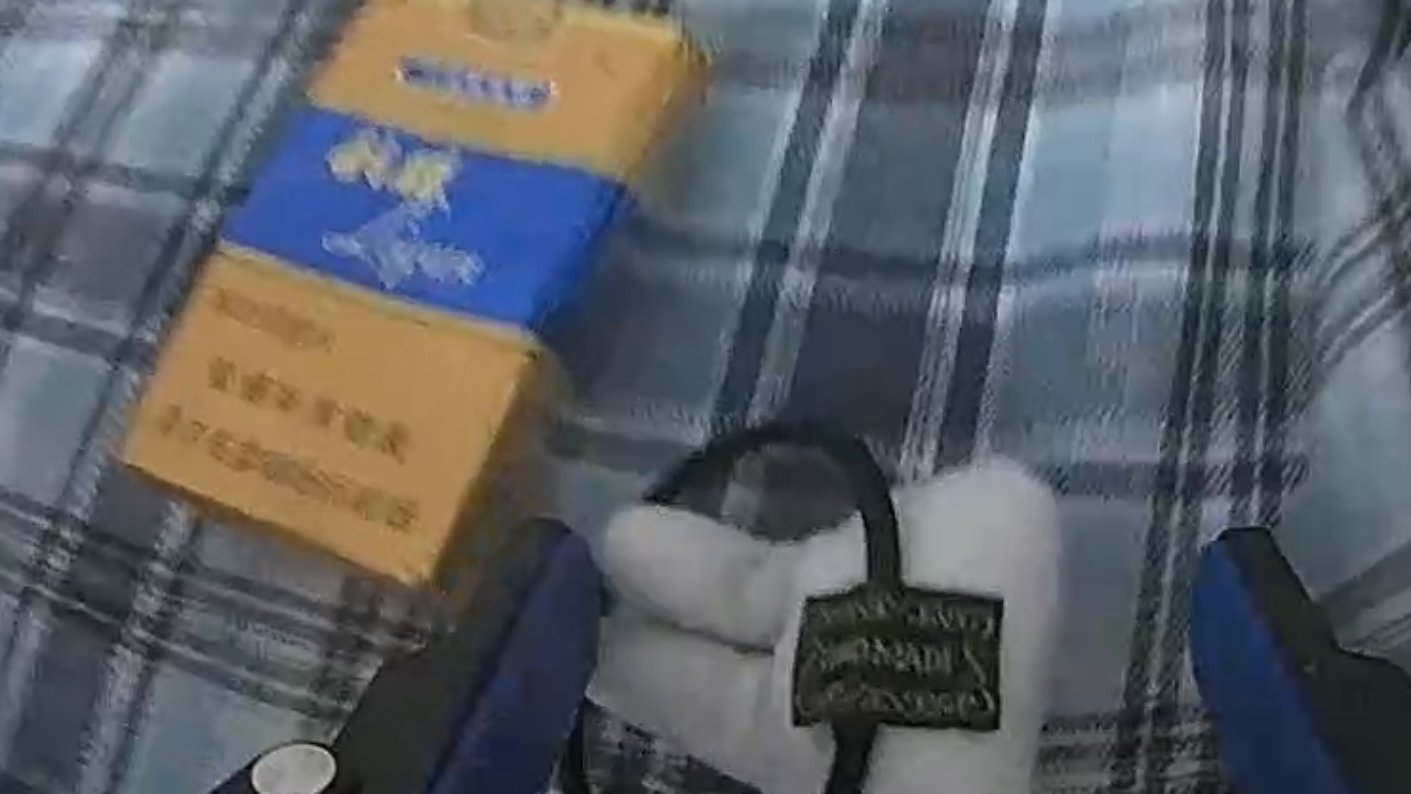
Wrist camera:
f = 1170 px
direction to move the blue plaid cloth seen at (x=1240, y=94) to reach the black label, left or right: left
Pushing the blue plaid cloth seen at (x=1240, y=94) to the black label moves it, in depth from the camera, closer
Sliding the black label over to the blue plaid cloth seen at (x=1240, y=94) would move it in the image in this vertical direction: up.
